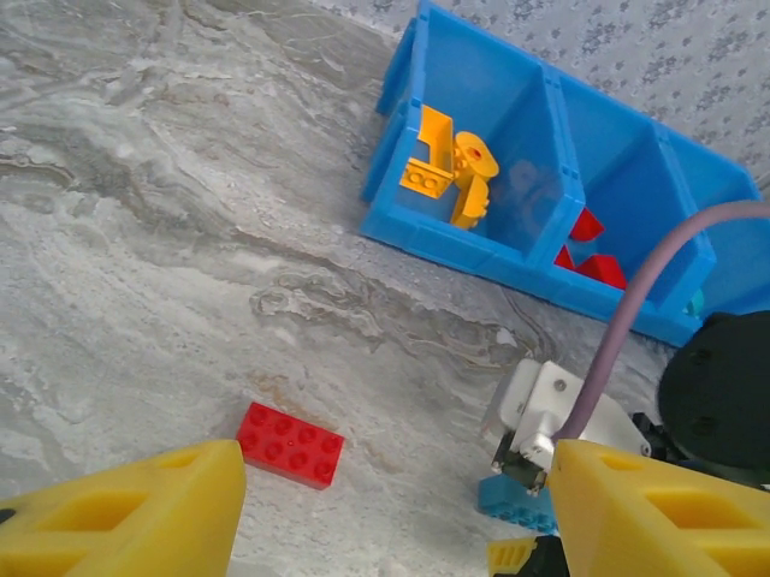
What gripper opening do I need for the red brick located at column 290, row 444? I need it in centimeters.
3.4 cm wide.
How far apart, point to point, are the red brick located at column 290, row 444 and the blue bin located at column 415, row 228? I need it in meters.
0.188 m
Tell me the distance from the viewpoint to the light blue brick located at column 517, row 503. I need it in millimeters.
315 mm from the camera.
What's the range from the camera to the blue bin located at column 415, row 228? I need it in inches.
I'd say 14.9 in.
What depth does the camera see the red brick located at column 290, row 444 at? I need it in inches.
Close to 11.3 in.
